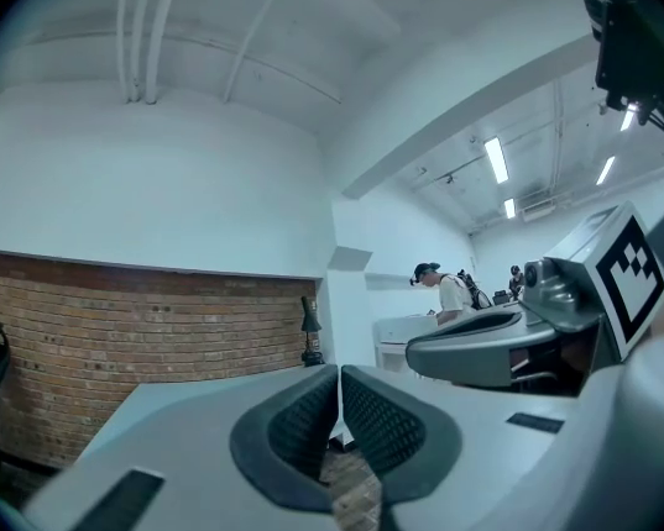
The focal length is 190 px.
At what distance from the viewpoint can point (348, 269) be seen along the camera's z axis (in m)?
1.572

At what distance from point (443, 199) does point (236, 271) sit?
12.732 ft

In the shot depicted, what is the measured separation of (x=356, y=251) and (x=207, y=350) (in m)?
1.272

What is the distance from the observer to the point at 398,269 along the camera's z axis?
6.966 feet

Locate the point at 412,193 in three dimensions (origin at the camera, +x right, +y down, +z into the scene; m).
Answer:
(1.464, -1.337, 3.133)

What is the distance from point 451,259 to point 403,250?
6.332 feet

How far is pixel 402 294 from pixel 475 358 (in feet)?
7.893

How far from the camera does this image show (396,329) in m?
1.666

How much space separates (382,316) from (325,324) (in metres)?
0.842

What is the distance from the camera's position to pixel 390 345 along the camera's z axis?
164.9cm

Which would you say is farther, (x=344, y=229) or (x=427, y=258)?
(x=427, y=258)

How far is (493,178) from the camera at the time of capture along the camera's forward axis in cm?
266.9

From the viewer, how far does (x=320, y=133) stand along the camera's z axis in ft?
6.360

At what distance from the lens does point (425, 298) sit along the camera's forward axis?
8.689 feet

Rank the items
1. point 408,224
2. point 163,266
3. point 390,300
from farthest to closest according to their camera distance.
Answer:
point 408,224
point 390,300
point 163,266

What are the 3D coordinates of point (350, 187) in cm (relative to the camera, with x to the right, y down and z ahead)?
(15.8, -68.4, 154.6)

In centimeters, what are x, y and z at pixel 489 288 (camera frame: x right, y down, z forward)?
(431.5, 61.3, 417.8)

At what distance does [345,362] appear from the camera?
1.299m

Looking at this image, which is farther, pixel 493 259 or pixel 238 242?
pixel 493 259

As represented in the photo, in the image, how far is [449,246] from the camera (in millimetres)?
3626

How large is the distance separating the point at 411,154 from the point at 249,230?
129.2 cm

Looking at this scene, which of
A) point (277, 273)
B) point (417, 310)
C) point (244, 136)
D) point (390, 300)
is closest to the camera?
point (277, 273)

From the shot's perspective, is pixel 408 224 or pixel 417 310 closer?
pixel 417 310
